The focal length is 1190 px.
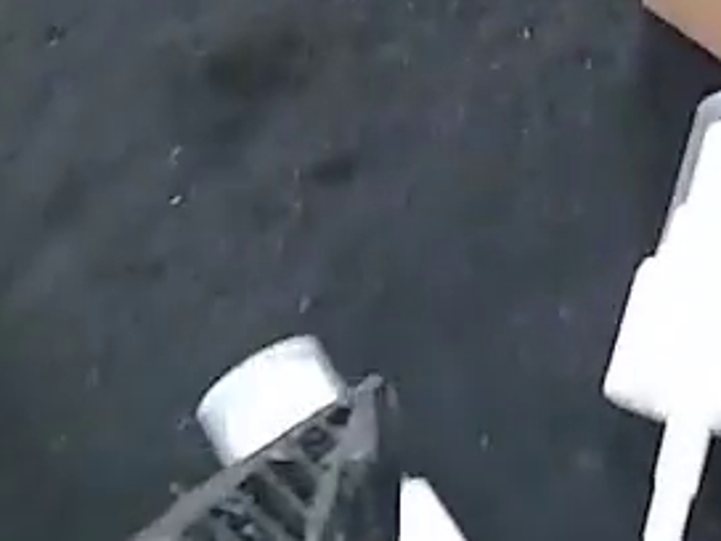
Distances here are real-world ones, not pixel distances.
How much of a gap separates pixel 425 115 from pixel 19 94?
2.76 inches

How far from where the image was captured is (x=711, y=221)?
0.152 metres

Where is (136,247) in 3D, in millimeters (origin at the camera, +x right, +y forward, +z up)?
(-36, 199, 4)

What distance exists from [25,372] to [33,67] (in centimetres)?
5.3

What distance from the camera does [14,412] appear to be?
197mm

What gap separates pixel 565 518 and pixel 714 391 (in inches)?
1.42

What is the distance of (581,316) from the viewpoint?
17.7 centimetres

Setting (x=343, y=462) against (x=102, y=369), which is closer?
(x=343, y=462)

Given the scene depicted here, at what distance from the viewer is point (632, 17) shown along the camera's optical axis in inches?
7.35

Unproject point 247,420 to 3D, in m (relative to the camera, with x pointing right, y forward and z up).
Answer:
(-0.017, 0.183, -0.022)

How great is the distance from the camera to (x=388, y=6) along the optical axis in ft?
0.653

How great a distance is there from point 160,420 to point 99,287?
0.080 ft

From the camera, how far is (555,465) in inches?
6.81

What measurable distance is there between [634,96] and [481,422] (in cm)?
5.6

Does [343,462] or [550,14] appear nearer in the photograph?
[343,462]

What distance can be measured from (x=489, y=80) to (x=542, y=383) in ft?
0.163

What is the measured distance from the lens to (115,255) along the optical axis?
200 mm

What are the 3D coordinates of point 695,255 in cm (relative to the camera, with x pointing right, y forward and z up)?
(4.3, 15.0, 0.2)

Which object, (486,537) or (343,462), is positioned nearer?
(343,462)

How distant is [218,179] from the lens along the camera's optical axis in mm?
199

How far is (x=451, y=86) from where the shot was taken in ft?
0.630
